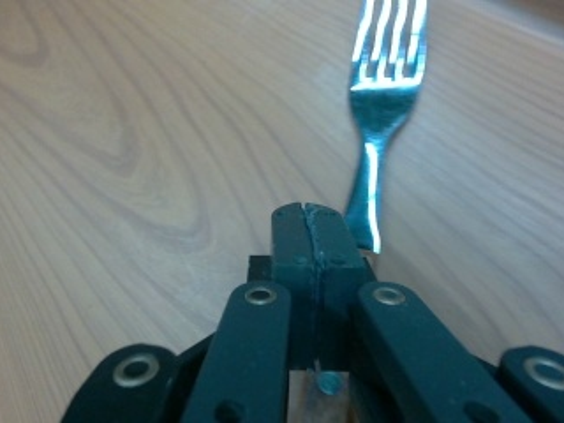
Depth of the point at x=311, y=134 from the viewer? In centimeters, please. 13.9 cm
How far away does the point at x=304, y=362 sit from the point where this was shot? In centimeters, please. 7.8 cm
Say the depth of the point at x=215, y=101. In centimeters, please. 15.4 cm
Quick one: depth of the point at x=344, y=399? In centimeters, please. 8.9 cm
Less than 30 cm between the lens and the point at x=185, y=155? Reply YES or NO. YES
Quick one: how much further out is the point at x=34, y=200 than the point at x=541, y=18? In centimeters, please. 2.7 cm
